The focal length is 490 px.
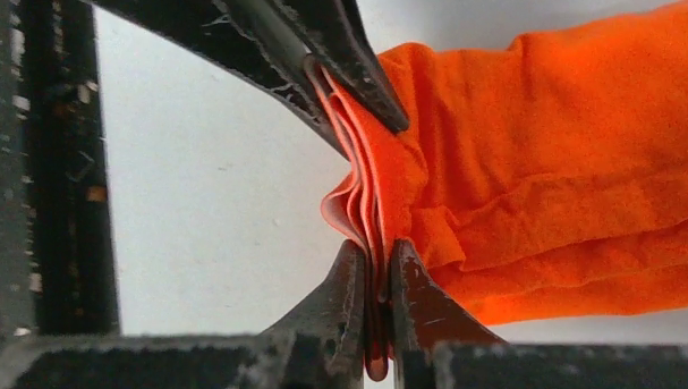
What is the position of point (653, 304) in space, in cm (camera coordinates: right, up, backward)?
(10.9, -3.9, -16.3)

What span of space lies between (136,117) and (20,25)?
6.8 cm

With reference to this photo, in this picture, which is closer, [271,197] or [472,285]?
[472,285]

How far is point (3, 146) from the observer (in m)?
0.218

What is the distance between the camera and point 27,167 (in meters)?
0.216

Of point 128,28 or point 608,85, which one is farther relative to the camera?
point 128,28

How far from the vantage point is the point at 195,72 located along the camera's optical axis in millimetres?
208

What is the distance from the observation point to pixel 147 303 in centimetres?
20.6

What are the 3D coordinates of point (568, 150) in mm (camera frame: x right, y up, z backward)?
(77, 15, -162)

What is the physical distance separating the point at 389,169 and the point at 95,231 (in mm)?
147

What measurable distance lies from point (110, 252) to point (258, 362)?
0.199 m

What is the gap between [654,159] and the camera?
0.155 m

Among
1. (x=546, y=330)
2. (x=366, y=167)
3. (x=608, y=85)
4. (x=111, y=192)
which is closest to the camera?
(x=366, y=167)

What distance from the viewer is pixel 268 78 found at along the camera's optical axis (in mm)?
120

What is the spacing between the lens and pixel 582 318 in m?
0.180

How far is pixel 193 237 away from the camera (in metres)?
0.205

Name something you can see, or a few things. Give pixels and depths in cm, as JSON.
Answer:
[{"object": "underwear", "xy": [601, 136], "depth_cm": 15.9}]

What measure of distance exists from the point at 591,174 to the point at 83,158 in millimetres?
210
